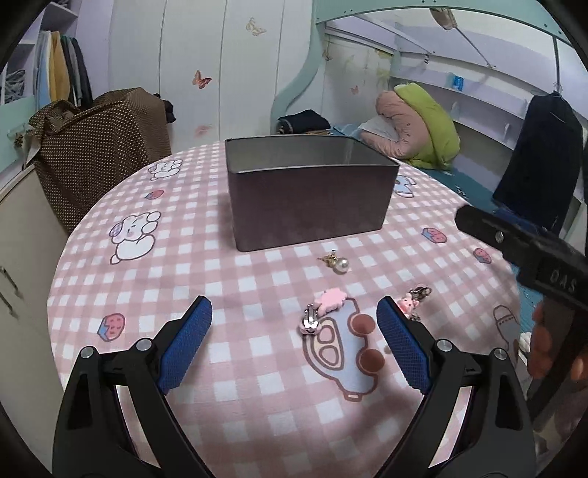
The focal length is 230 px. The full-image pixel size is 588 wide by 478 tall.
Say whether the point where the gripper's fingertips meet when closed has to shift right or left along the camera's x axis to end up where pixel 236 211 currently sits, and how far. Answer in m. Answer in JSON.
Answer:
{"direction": "left", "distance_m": 0.041}

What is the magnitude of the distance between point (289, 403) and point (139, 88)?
1.200m

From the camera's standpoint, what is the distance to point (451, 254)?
189 millimetres

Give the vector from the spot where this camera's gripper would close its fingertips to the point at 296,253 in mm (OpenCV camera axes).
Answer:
(2, -21, 52)

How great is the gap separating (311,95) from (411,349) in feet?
5.846

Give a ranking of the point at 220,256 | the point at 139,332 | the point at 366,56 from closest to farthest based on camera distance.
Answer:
the point at 139,332, the point at 220,256, the point at 366,56

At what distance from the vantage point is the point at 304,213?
174 millimetres

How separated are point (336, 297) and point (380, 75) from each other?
218.3 cm

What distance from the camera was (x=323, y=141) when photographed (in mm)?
235

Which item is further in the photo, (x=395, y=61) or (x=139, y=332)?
(x=395, y=61)

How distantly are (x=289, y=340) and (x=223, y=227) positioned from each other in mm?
125

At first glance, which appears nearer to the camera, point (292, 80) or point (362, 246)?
point (362, 246)

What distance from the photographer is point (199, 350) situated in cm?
11.1

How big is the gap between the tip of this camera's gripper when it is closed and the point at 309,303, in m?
0.016

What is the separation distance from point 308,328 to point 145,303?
0.373 feet

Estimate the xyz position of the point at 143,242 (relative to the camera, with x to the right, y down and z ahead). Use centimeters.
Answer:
(-14.2, 0.6, 17.9)

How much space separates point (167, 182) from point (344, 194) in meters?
0.245

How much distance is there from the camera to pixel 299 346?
12.0 centimetres

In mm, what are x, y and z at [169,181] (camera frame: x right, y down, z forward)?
(-179, -79, 282)

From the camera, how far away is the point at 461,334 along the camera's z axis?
0.120m

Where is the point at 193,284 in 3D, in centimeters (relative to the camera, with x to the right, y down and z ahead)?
(-7.3, 3.5, 14.9)

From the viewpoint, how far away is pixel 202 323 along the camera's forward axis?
3.93 inches

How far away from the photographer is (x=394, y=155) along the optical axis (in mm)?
1289

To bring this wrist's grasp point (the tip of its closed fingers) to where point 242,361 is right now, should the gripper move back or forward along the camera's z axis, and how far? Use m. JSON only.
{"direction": "back", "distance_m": 0.021}

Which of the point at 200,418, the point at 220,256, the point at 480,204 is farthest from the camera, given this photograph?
the point at 480,204

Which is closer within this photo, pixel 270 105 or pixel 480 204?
pixel 480 204

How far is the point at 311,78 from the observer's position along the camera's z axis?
1.360 meters
